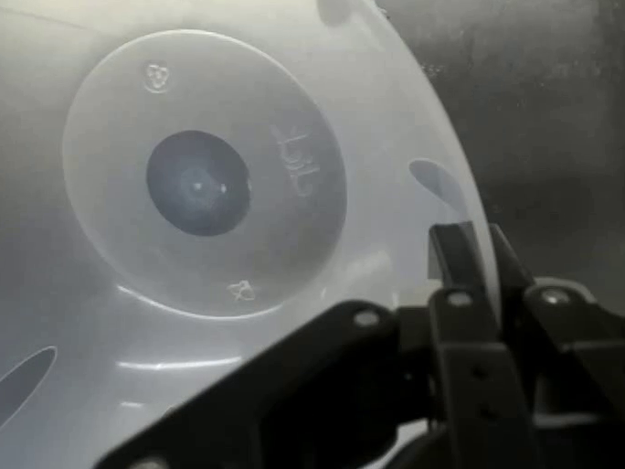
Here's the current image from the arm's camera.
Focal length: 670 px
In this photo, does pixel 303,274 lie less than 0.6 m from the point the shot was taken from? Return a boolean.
True
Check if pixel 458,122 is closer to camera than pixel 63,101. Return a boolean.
False
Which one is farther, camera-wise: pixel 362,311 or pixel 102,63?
Pixel 102,63
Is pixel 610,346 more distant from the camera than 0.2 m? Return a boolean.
False
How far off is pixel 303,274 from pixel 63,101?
~0.102 m
